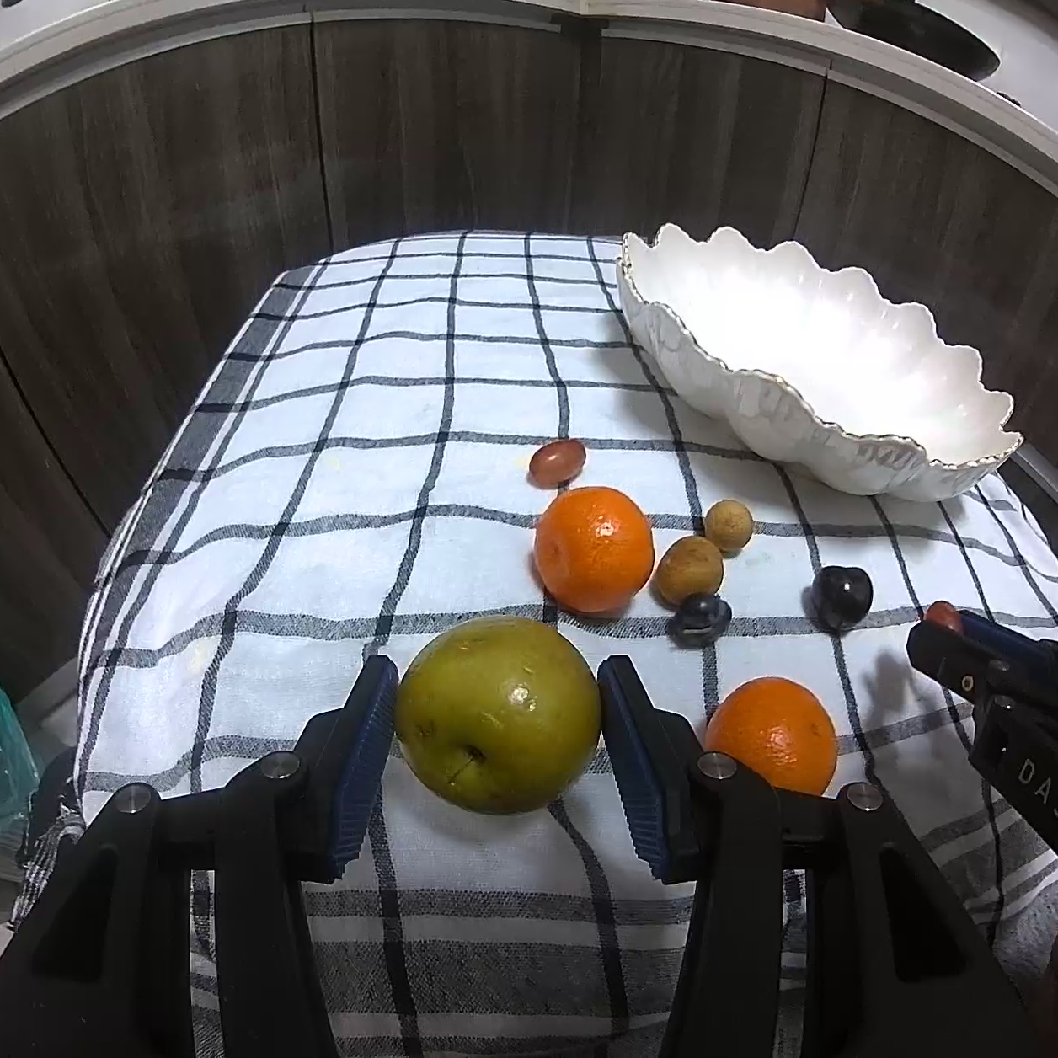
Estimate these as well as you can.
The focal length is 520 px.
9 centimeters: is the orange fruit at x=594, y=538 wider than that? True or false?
False.
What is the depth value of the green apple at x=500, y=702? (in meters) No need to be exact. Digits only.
0.10
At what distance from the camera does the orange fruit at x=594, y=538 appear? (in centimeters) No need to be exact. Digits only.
17
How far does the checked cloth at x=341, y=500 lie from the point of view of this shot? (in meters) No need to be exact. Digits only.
0.22
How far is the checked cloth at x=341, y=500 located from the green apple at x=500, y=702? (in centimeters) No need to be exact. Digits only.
15
